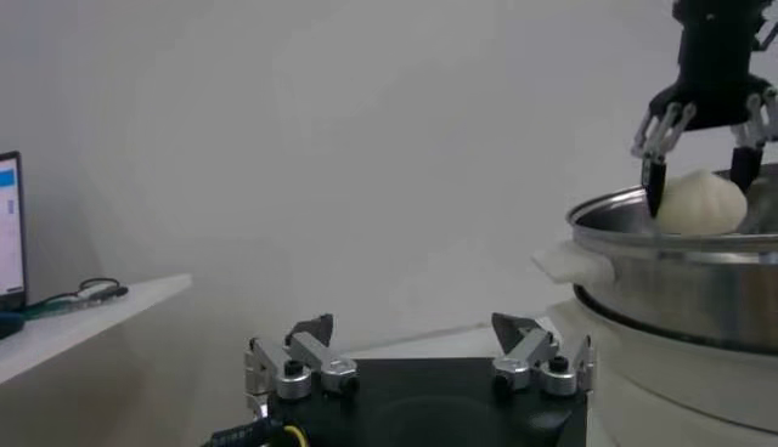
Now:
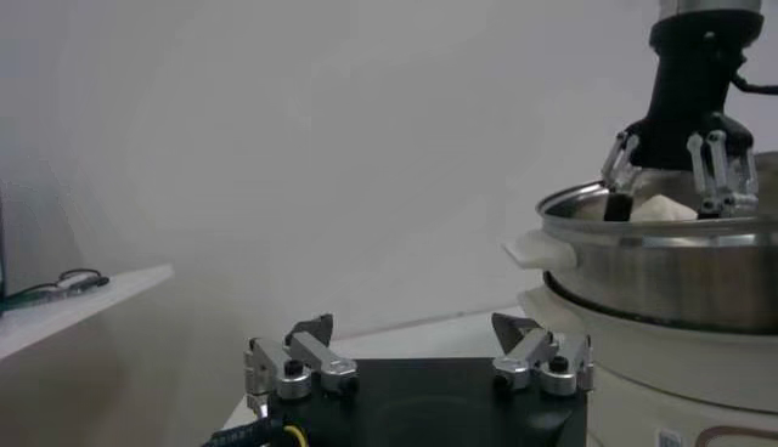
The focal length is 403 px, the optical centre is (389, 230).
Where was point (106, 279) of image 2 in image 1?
[125, 289]
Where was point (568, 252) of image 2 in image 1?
[605, 265]
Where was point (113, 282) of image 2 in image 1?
[132, 292]
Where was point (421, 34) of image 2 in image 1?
[439, 39]
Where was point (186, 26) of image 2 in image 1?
[203, 34]
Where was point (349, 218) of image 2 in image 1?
[366, 225]
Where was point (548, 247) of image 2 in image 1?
[583, 260]
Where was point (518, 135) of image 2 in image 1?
[539, 140]
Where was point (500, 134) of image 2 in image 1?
[520, 139]
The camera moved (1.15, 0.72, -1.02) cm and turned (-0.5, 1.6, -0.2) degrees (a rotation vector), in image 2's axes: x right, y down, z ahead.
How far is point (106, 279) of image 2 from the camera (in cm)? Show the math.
Match in image 1: (125, 289)
Lens distortion: small
With the camera's turn undone = (125, 289) rotated by (0.5, -1.6, 0.2) degrees = (109, 286)
Shift in y = 286 - 279 = 7 px, too small to triangulate
Depth by eye ~ 56.3 cm
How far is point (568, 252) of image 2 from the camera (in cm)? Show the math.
Match in image 1: (605, 265)
Lens distortion: small
With the camera's turn undone = (605, 265) rotated by (0.5, -1.6, 0.2) degrees = (590, 262)
Shift in x = 590 - 568 = 22 px
Pixels from centre = 590 - 389 = 201 px
Depth = (focal length * move right - pixels from centre * move ahead) / shift = (403 * 1.15 - 201 * (-1.02)) / 22 = (463.45 - (-205.02)) / 22 = 668.47 / 22 = 30.4 cm
